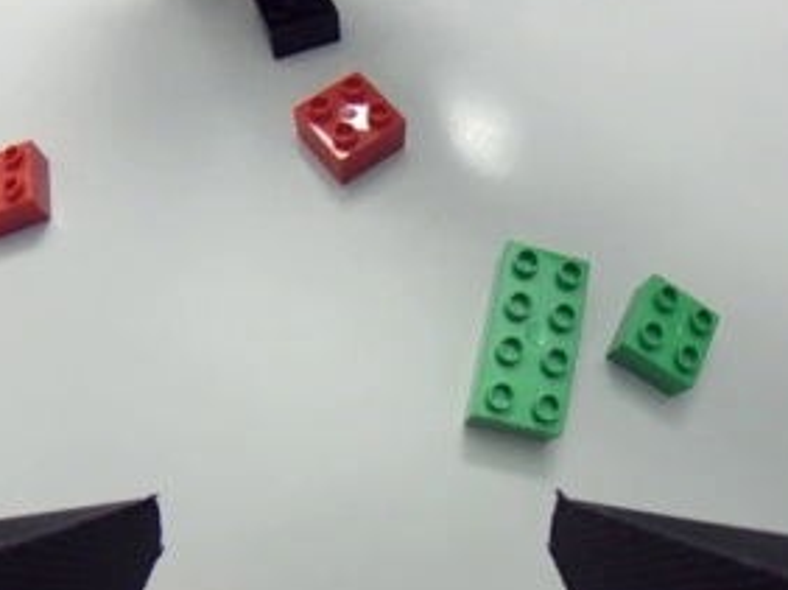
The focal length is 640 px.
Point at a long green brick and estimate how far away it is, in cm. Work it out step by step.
Location: (521, 398)
Opposite edges: (483, 331), (576, 350)
Span in pixels = sqrt((576 - 483)**2 + (350 - 331)**2) = 95 px
Physical span ~ 3.2 cm
Distance from the camera = focal length * physical span / span in pixels = 640 * 3.2 / 95 = 21.6 cm
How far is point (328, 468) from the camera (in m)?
0.217
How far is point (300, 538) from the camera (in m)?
0.211
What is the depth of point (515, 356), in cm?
20.2
